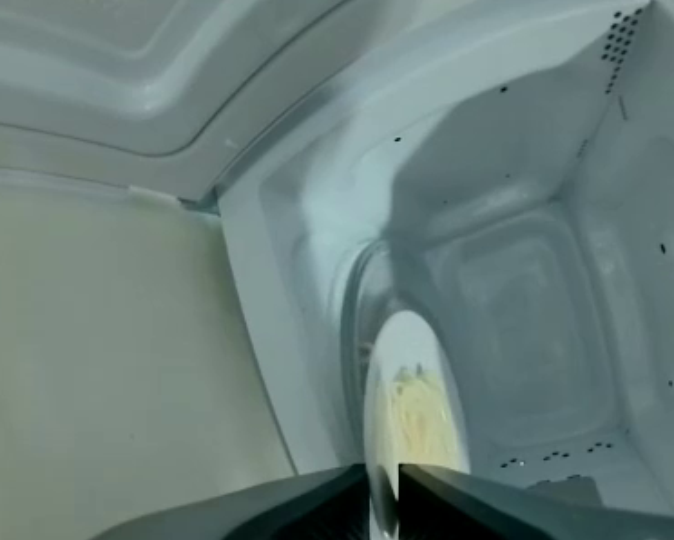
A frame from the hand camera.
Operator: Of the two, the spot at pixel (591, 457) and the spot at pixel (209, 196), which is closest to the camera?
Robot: the spot at pixel (209, 196)
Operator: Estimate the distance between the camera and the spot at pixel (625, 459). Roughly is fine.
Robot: 135mm
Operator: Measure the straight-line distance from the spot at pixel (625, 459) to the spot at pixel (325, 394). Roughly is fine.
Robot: 320mm
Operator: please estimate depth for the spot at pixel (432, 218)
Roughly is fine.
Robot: 284mm
